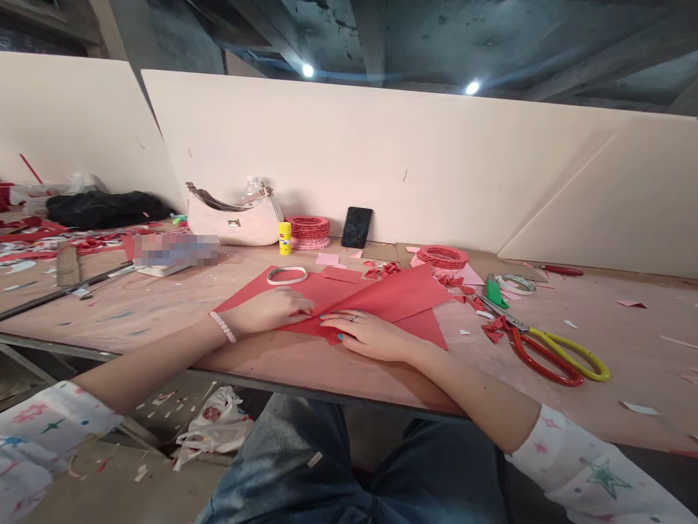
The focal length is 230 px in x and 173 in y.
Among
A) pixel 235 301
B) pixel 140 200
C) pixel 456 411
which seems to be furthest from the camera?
pixel 140 200

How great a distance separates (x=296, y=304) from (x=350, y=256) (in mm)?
331

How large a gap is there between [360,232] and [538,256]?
23.80 inches

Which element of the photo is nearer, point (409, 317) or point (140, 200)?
point (409, 317)

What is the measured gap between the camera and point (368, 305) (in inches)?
16.82

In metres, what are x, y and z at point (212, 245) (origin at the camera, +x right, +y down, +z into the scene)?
(-0.337, -0.053, 0.566)

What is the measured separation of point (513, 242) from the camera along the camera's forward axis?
2.377ft

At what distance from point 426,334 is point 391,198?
50.0 centimetres

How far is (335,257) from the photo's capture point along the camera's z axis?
62.4 centimetres

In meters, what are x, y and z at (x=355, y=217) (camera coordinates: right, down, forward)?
(0.021, -0.178, 0.691)

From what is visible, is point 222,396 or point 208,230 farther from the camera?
point 222,396

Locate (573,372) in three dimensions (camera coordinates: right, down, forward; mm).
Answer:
(330, 216, 336)

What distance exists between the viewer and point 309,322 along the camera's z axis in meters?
0.381

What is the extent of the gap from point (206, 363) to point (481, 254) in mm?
787

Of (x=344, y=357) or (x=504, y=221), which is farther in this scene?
(x=504, y=221)

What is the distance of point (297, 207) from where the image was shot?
0.711m

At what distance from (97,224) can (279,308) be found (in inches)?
29.14

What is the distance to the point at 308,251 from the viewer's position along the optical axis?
656mm

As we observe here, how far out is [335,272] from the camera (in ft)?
1.806

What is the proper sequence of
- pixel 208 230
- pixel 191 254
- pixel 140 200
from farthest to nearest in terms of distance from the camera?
1. pixel 140 200
2. pixel 208 230
3. pixel 191 254

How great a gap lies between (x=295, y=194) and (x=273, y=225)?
6.71 inches

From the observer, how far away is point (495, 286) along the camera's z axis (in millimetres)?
549

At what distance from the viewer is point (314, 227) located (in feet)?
2.038
